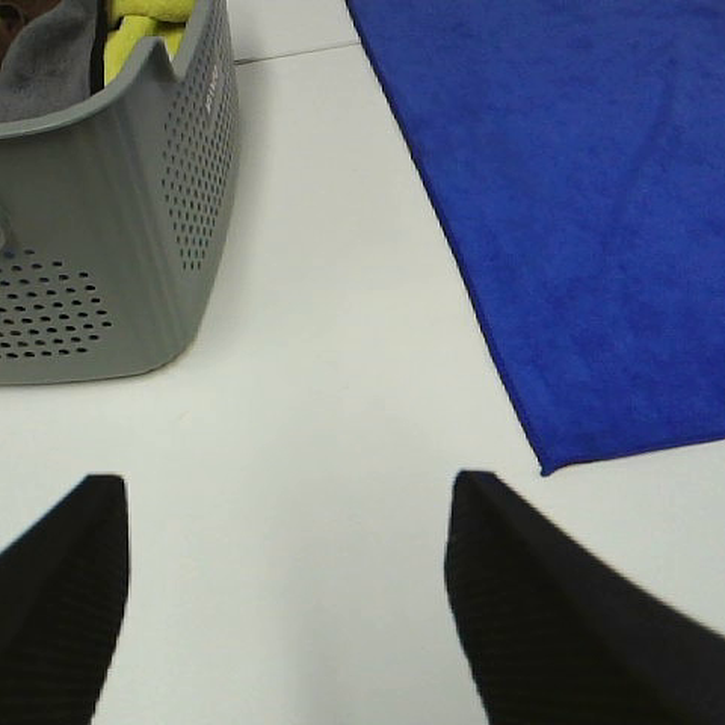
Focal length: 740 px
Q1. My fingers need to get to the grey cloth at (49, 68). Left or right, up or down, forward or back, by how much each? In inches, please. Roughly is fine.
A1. left 6 in, up 2 in, forward 16 in

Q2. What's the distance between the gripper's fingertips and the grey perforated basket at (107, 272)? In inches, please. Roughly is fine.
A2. approximately 11 in

